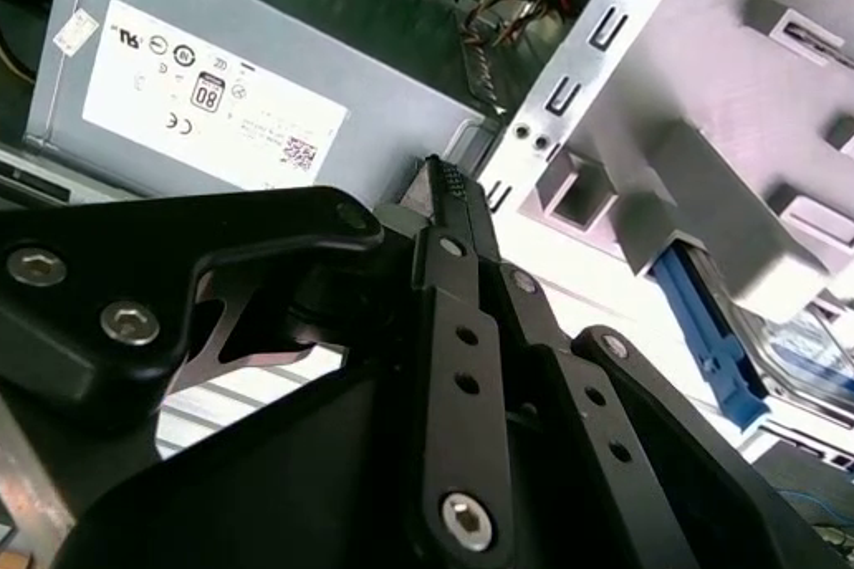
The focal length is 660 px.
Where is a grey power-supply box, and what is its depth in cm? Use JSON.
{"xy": [227, 50], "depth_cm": 19.9}
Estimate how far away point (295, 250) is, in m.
0.103
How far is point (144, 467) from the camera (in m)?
0.071
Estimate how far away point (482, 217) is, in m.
0.145
